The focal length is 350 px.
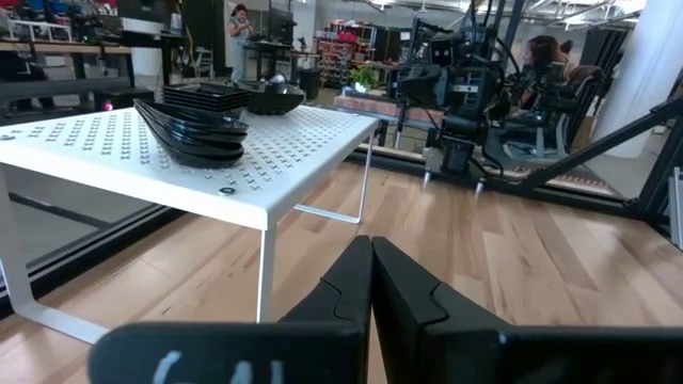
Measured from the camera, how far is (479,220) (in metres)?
0.588

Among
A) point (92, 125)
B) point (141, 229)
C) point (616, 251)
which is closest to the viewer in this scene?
point (92, 125)

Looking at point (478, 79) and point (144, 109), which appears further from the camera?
point (478, 79)

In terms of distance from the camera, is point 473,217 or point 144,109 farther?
point 473,217

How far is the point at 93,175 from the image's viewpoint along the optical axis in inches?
8.47

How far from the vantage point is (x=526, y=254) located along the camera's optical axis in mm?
503

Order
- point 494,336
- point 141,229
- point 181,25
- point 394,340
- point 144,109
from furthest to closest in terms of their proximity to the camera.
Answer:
point 181,25, point 141,229, point 144,109, point 394,340, point 494,336

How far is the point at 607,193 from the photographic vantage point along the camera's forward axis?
71.6 centimetres

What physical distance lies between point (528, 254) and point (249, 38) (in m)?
3.753

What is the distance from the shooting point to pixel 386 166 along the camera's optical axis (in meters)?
0.787

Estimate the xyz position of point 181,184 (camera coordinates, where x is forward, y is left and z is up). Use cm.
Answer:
(20.4, 9.6, 0.7)

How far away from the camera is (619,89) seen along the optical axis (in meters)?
2.629

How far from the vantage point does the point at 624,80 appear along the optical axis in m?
2.600

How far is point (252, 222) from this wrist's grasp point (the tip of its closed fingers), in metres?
0.099

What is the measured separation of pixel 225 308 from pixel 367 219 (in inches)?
10.52

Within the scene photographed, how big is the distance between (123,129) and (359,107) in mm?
1584

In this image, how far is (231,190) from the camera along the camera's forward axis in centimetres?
20.3

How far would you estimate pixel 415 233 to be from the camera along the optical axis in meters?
0.522

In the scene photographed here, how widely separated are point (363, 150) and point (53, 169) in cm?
63.6

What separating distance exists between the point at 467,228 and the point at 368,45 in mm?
3426

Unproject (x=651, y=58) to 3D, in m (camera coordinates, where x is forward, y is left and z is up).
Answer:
(2.457, -2.205, 0.986)

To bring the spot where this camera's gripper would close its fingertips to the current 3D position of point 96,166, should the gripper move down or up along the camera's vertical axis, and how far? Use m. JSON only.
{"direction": "up", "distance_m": 0.037}

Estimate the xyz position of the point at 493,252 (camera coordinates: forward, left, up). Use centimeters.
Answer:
(49.8, -21.6, -8.2)

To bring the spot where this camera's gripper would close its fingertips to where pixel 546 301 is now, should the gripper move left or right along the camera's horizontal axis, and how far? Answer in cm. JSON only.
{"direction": "right", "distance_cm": 22.9}

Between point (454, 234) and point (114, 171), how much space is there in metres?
0.454

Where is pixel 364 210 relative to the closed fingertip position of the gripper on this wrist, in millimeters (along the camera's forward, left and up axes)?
(462, -23, -6)
